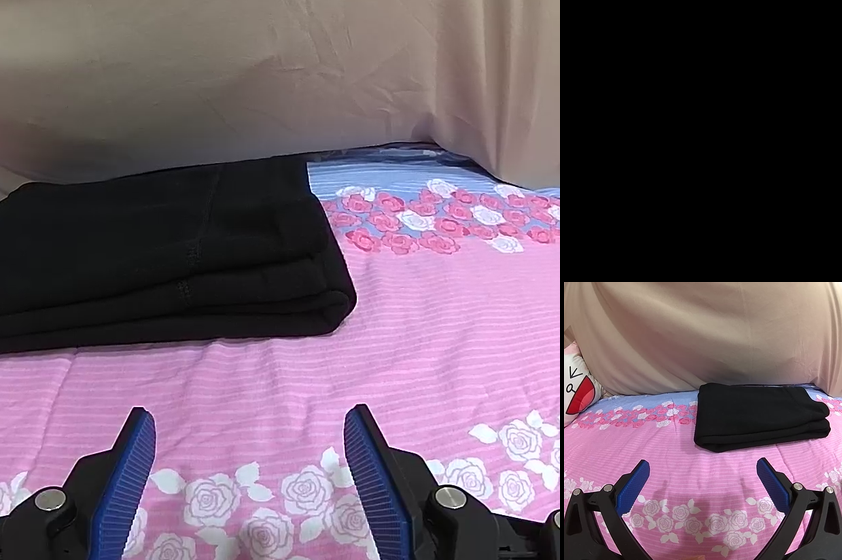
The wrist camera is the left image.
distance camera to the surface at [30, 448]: 16.2 cm
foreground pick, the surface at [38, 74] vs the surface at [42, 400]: The surface at [42, 400]
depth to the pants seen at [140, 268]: 21.1 cm
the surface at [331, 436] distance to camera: 17.7 cm
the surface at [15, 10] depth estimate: 27.9 cm
